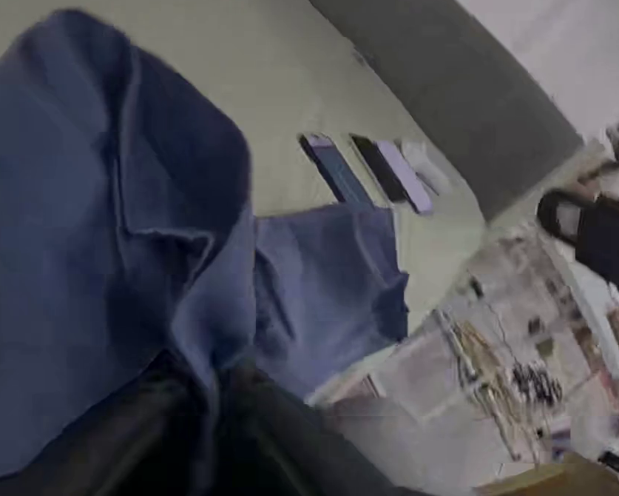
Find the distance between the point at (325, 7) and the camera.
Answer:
about 1.006m
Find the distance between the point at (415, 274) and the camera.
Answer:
about 0.647m
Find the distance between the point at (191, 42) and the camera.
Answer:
about 0.534m
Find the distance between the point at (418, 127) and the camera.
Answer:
about 0.935m
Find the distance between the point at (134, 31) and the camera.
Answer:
about 0.452m
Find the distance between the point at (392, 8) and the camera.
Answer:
about 0.925m
